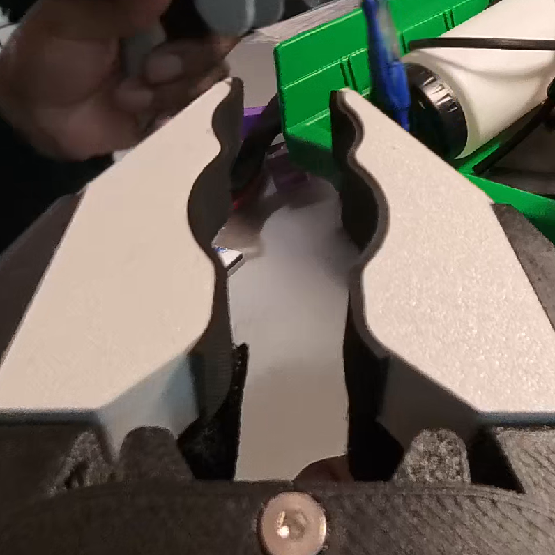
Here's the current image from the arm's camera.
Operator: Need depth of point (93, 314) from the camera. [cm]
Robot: The camera is 7.9 cm from point (93, 314).
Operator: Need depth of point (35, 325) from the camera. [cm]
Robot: Looks like 7.8 cm.
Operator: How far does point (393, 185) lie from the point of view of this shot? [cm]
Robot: The depth is 9.8 cm.
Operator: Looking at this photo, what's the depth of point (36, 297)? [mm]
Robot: Looks like 80 mm.
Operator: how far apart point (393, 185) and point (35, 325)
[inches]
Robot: About 2.4 in apart.
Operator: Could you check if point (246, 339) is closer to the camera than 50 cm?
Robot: Yes
